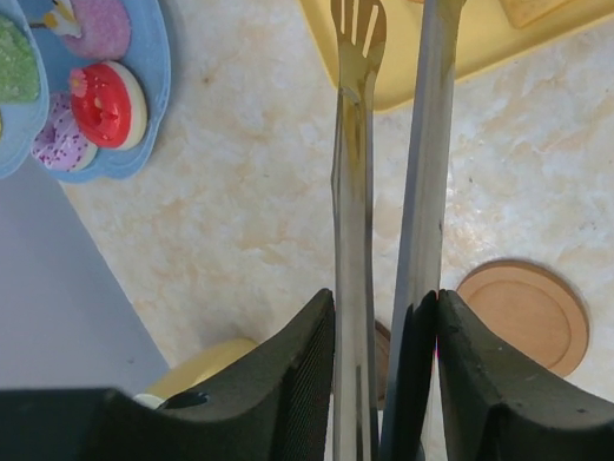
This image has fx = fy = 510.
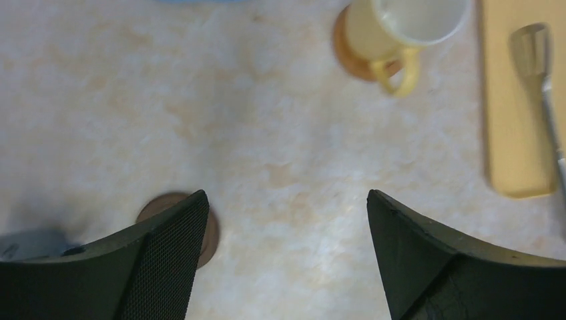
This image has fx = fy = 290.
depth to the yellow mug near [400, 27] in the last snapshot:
219 mm
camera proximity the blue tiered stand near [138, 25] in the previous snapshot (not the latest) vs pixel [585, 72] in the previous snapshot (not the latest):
pixel [585, 72] in the previous snapshot (not the latest)
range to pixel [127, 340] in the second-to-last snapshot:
598 mm
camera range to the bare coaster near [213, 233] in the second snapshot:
315 mm
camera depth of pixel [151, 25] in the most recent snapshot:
293 mm
